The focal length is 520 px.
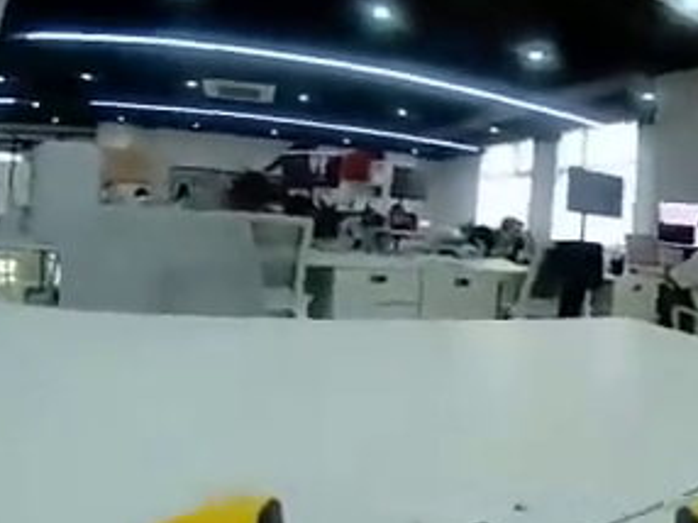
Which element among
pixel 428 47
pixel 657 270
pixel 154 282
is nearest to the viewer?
pixel 154 282

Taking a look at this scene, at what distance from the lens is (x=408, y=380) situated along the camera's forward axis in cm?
51.5

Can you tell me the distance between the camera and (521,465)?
319mm

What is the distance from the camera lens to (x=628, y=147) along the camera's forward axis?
525.1 cm

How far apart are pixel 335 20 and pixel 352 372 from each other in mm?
4387

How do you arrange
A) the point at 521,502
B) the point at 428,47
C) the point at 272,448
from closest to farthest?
the point at 521,502
the point at 272,448
the point at 428,47

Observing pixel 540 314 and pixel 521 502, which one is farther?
pixel 540 314

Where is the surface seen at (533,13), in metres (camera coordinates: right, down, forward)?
(1.418, -2.045, 3.669)

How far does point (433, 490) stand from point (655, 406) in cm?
28.6

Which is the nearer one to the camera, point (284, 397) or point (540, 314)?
point (284, 397)

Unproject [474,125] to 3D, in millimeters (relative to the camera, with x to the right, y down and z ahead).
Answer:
(1422, -1580, 5714)

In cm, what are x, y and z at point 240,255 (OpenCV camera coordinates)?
(-22.2, -1.2, 103.3)

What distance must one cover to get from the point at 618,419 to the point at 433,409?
0.17m

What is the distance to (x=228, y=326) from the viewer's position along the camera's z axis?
2.327 ft

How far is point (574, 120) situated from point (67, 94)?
5.98 meters

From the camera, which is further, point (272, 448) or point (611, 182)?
point (611, 182)

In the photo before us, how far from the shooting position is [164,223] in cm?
90.2

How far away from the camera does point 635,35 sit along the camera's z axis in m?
3.55

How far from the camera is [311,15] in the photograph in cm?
419.9

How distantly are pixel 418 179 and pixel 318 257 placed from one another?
3300 millimetres

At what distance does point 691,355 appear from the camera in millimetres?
648

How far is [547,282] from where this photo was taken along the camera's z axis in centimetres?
231.8

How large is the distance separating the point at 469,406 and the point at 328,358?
0.658ft
